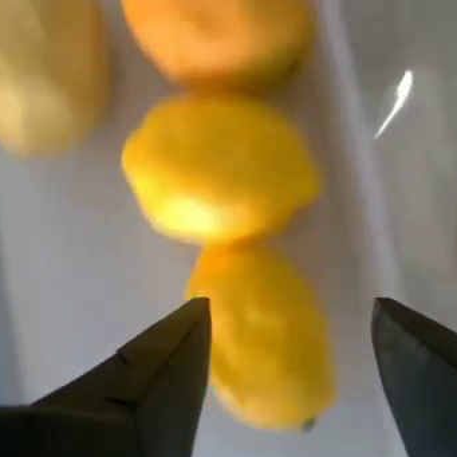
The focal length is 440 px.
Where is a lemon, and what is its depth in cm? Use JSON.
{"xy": [262, 333], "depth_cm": 13.5}
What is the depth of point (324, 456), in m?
0.176
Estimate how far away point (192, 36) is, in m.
0.138
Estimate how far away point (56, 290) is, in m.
0.202
